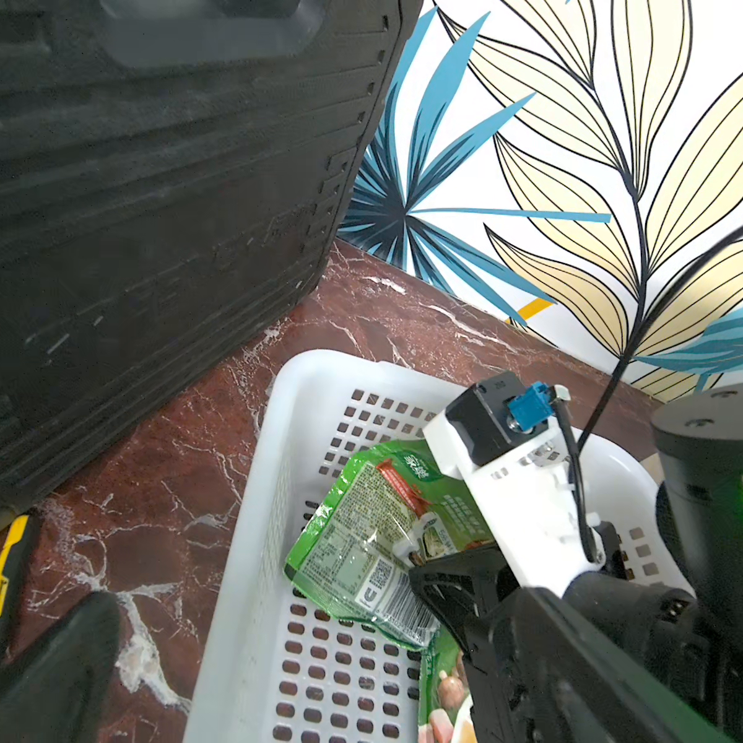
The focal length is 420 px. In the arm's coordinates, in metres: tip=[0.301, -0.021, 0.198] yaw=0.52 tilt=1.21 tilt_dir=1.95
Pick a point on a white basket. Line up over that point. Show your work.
White basket: pixel (298, 677)
Spot straight below the gripper: (240, 664)
Offset right in the image ≈ 0.053 m
Offset up in the image ≈ 0.009 m, ignoring height (the point only appears below the landing spot because of the viewpoint)
Image right, in the arm's axes = (cos(yaw), sin(yaw)) = (cos(0.52), sin(0.52)) = (0.868, 0.497)
Image up, in the arm's axes = (-sin(yaw), cos(yaw)) = (-0.497, 0.868)
Move = offset right × image right + offset up × image up = 0.053 × (0.868, 0.497) + 0.009 × (-0.497, 0.868) = (0.042, 0.034) m
Goal = tip + move = (0.301, -0.021) + (0.042, 0.034) = (0.343, 0.013) m
Distance to move = √(0.042² + 0.034²) = 0.054 m
Already lined up (within 0.02 m)? 0.054 ≥ 0.02, so no
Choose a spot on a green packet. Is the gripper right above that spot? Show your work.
Green packet: pixel (397, 514)
Spot straight below the gripper: (240, 664)
Offset right in the image ≈ 0.107 m
Offset up in the image ≈ 0.091 m
Image right, in the arm's axes = (cos(yaw), sin(yaw)) = (cos(0.52), sin(0.52)) = (0.868, 0.497)
Image up, in the arm's axes = (-sin(yaw), cos(yaw)) = (-0.497, 0.868)
Move = offset right × image right + offset up × image up = 0.107 × (0.868, 0.497) + 0.091 × (-0.497, 0.868) = (0.048, 0.132) m
Goal = tip + move = (0.301, -0.021) + (0.048, 0.132) = (0.349, 0.111) m
Distance to move = √(0.048² + 0.132²) = 0.140 m
Lined up (within 0.02 m)? 0.140 ≥ 0.02, so no
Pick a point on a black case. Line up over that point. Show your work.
Black case: pixel (34, 194)
Spot straight below the gripper: (240, 664)
Offset right in the image ≈ -0.099 m
Offset up in the image ≈ 0.105 m
Image right, in the arm's axes = (cos(yaw), sin(yaw)) = (cos(0.52), sin(0.52)) = (0.868, 0.497)
Image up, in the arm's axes = (-sin(yaw), cos(yaw)) = (-0.497, 0.868)
Move = offset right × image right + offset up × image up = -0.099 × (0.868, 0.497) + 0.105 × (-0.497, 0.868) = (-0.138, 0.042) m
Goal = tip + move = (0.301, -0.021) + (-0.138, 0.042) = (0.163, 0.021) m
Distance to move = √((-0.138)² + 0.042²) = 0.144 m
Already lined up (within 0.02 m)? 0.144 ≥ 0.02, so no
